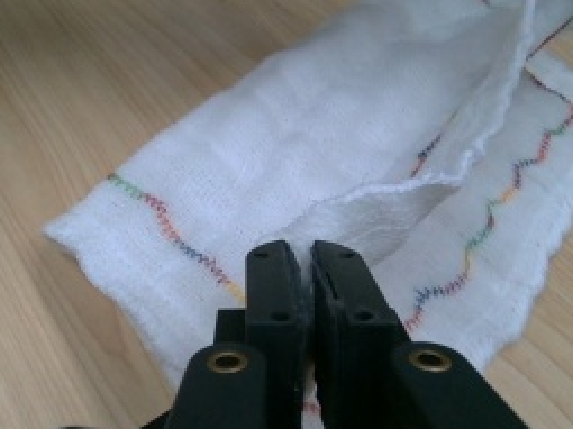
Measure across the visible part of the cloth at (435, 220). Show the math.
Real size ≈ 15.7 cm
Endpoints: (309, 38), (515, 335)
Size in the image = sqrt((515 - 309)^2 + (335 - 38)^2) = 361 px
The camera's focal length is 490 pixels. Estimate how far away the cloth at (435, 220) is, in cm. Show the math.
Depth = focal length * real size / size in the image = 490 * 15.7 / 361 = 21.3 cm
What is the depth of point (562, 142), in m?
0.239
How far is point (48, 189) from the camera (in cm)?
18.2
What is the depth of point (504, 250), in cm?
20.0
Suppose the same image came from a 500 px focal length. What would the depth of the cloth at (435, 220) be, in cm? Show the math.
Depth = focal length * real size / size in the image = 500 * 15.7 / 361 = 21.7 cm
